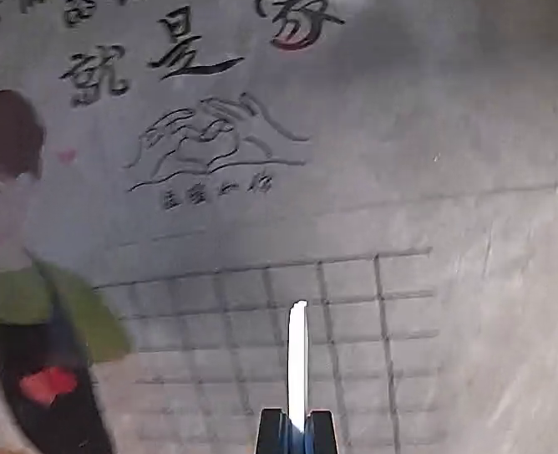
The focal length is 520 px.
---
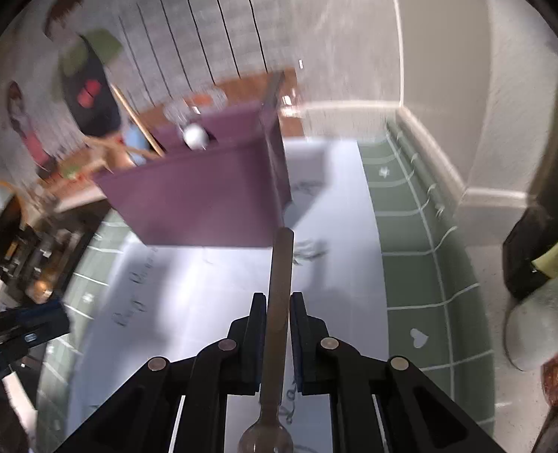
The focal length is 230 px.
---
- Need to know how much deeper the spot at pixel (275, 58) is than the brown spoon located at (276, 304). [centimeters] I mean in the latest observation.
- That's about 15 cm.
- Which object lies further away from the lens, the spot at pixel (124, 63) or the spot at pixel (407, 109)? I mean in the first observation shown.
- the spot at pixel (124, 63)
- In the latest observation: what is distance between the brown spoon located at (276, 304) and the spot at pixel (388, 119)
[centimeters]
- Roughly 30 cm.
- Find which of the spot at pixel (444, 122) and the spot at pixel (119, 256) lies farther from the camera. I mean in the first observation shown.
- Probably the spot at pixel (119, 256).
